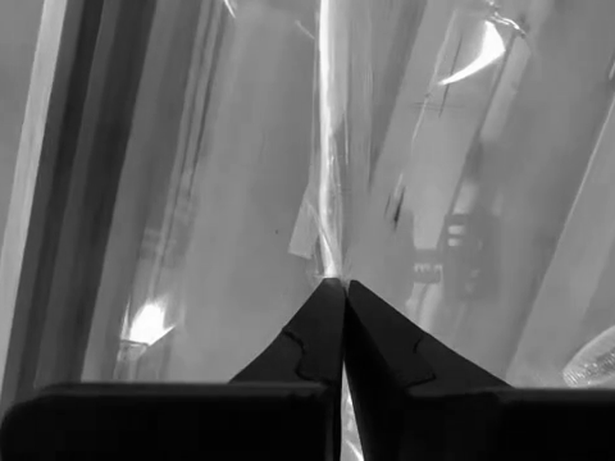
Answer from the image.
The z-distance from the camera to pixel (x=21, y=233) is 15.9 centimeters.
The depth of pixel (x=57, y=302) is 16.2 centimeters.
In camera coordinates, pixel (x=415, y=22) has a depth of 14.8 centimeters.
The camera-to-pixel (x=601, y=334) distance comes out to 15.0 centimeters.
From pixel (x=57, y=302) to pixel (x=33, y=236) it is 2.8 centimeters.
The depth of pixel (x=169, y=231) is 16.8 centimeters.
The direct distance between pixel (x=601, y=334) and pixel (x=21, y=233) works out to 22.2 centimeters.
